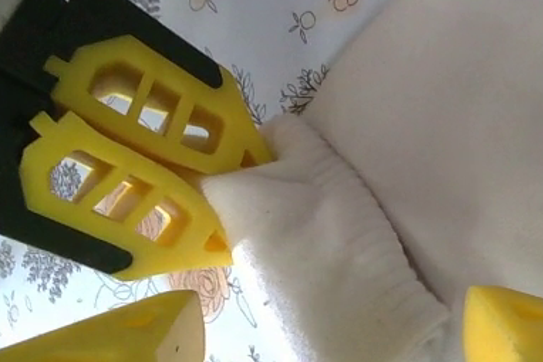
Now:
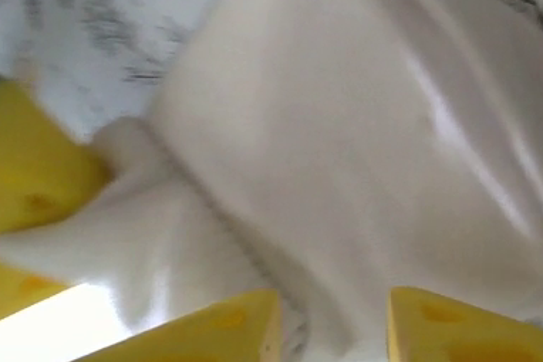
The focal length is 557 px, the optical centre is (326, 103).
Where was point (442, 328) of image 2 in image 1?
on the gripper
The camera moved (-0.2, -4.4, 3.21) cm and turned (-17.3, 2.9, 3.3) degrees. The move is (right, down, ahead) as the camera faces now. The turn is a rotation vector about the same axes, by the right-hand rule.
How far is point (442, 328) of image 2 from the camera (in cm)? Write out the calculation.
In image 1: it moves with the camera, so can't triangulate
Depth by eye ≈ 7.5 cm
